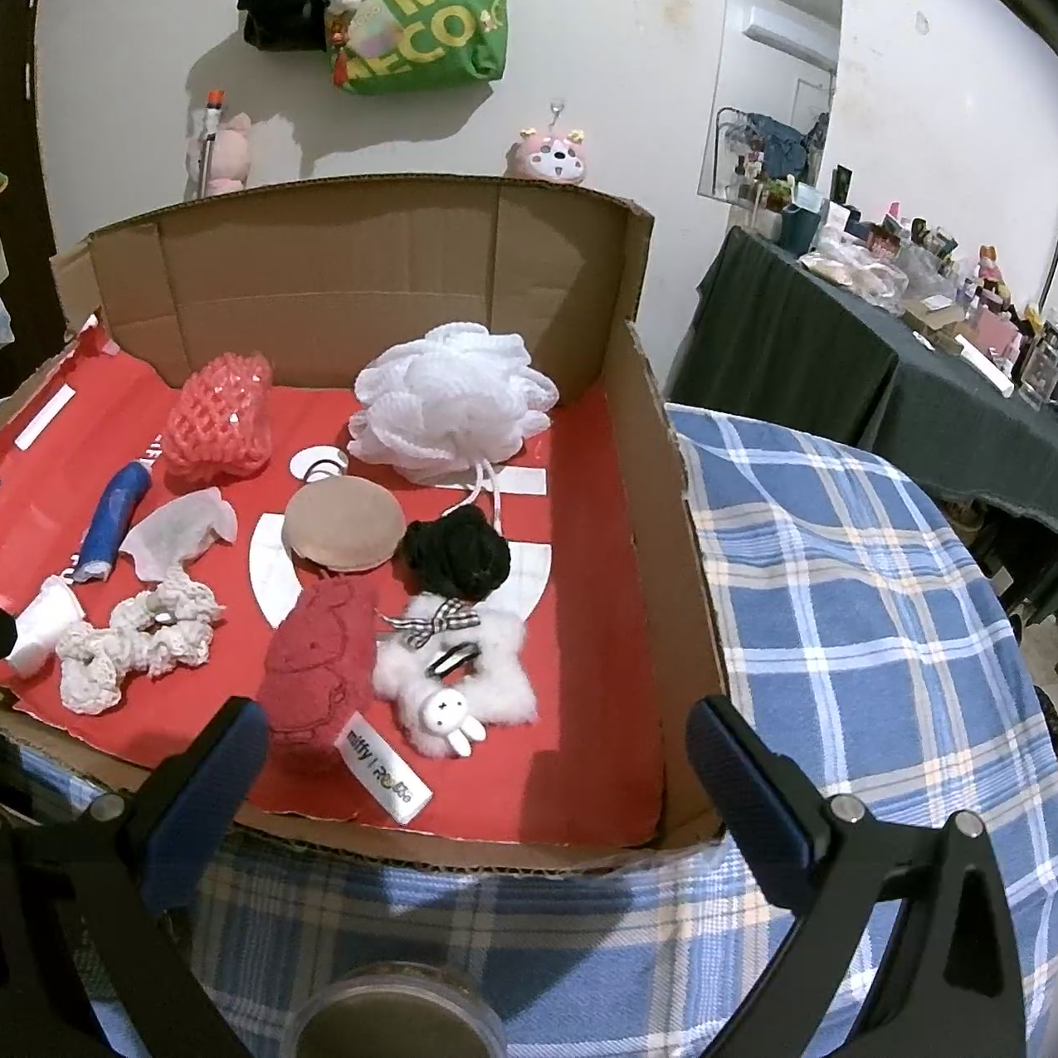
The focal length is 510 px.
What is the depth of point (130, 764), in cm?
13.5
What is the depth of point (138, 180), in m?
0.814
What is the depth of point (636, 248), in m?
0.207
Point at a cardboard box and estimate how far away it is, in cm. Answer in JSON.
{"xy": [314, 276], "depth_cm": 25.3}
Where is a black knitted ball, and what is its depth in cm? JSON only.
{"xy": [457, 553], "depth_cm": 19.2}
